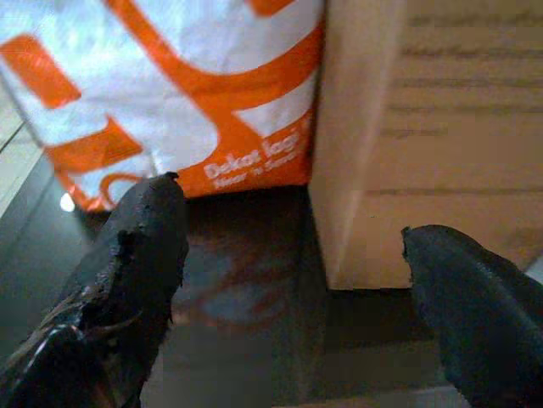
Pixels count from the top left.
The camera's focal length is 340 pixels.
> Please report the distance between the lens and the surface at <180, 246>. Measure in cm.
About 8.8 cm.
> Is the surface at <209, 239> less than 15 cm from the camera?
nope
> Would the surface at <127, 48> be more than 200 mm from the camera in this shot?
yep
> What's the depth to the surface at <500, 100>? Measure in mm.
Roughly 170 mm from the viewpoint.
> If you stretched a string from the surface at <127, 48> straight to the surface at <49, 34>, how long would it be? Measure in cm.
It comes to 5.9 cm.
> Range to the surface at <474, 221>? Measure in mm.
Depth: 232 mm.
